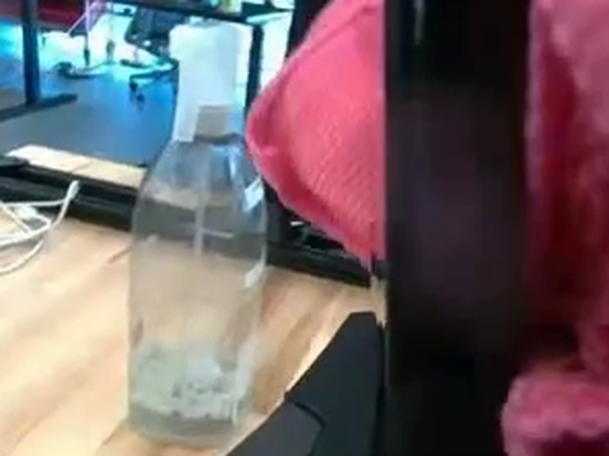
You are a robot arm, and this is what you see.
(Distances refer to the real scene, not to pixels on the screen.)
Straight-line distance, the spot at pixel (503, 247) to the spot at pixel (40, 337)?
52 cm
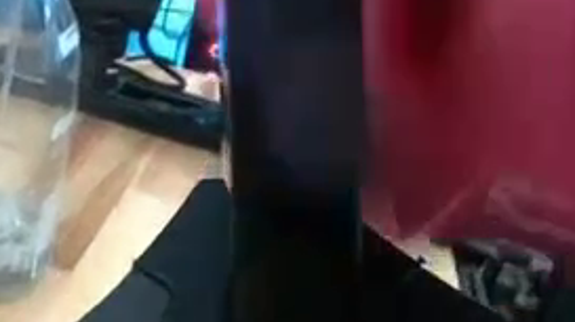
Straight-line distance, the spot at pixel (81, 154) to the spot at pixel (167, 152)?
8 cm
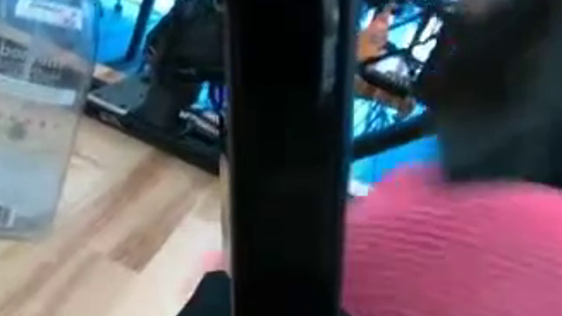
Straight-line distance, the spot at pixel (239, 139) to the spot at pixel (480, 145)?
10 cm
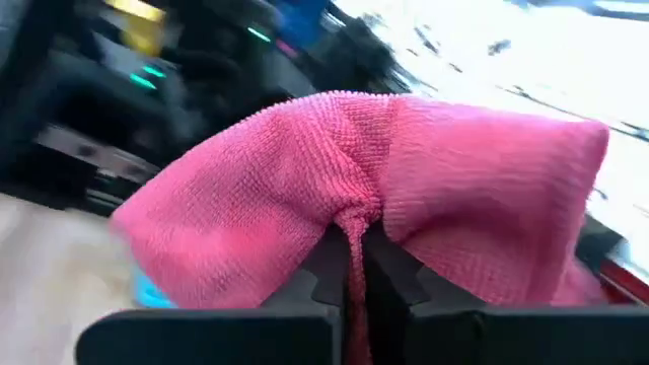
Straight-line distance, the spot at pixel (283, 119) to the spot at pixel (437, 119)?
5 cm
